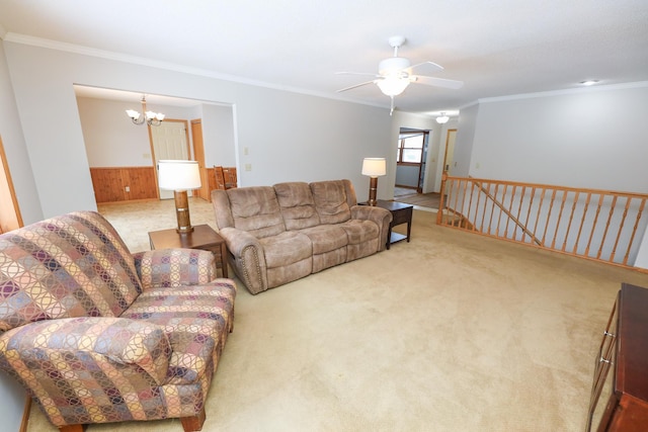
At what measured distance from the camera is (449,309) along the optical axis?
90.0 inches

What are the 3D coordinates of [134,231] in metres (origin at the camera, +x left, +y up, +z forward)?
(3.00, -0.24, 4.18)

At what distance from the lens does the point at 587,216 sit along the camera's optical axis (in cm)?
412

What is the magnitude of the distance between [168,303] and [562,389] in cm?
232

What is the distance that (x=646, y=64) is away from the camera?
9.18ft

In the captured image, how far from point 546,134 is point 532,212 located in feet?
4.35

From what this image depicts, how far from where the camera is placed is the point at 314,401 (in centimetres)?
144

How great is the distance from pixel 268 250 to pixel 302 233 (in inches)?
21.1

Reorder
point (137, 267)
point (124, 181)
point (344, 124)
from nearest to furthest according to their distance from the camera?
1. point (137, 267)
2. point (344, 124)
3. point (124, 181)

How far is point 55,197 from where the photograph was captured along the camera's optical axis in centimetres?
273

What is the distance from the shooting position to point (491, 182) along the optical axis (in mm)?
4113

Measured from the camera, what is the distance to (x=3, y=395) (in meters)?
1.12

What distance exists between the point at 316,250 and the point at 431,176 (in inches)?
260

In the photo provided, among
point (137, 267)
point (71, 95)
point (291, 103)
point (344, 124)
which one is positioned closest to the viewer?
point (137, 267)

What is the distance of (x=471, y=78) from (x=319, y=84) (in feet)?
6.79

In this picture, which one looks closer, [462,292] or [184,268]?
[184,268]

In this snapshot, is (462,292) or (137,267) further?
(462,292)

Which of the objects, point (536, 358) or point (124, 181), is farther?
point (124, 181)

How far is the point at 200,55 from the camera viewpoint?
281cm

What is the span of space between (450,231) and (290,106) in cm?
334

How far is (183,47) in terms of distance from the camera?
2.58 meters

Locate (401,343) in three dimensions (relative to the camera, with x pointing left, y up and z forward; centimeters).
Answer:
(-55, -90, 188)

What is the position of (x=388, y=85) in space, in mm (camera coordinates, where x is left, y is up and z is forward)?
(-534, 1085, 2203)
